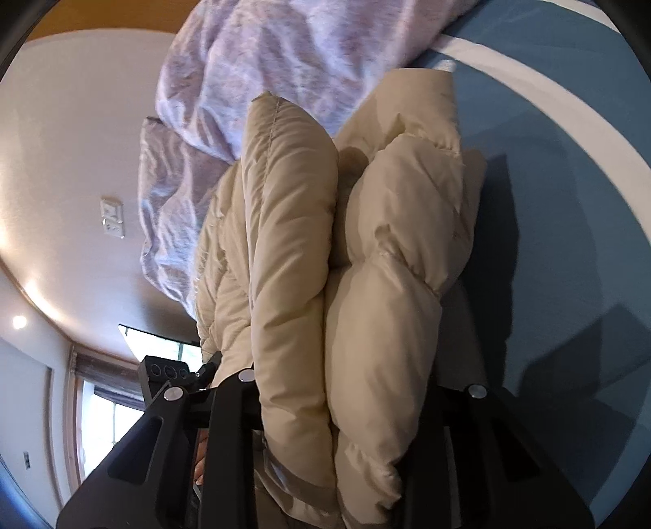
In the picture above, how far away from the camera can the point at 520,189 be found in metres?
0.09

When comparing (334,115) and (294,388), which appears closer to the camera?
(294,388)

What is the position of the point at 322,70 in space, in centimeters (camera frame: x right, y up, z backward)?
(-0.3, 21.3, -21.7)

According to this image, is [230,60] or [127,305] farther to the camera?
[127,305]

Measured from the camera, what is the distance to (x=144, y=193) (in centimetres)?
43.0

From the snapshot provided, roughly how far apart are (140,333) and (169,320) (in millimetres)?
248

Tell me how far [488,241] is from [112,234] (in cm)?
96.6

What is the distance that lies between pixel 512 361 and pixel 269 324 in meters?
0.10

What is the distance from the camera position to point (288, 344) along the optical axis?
0.215 feet

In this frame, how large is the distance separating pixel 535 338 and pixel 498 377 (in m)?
0.02

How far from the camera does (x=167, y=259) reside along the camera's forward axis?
588 millimetres

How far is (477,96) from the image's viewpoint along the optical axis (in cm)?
12.4

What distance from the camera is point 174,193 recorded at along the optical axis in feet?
1.47

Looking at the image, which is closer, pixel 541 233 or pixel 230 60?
pixel 541 233

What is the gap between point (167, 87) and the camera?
0.25 m

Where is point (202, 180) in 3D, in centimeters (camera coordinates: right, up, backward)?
(-23.2, 15.9, -41.8)

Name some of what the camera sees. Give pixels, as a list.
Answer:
- jacket [366,285]
- window [102,407]

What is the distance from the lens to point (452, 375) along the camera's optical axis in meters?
0.10
